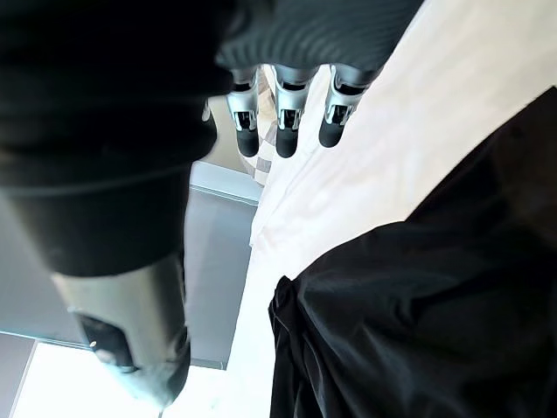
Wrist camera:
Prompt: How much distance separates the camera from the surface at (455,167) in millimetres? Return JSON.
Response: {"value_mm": 235}

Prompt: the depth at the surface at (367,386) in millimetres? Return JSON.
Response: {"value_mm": 240}

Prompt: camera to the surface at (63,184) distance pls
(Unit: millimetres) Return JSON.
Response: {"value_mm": 49}

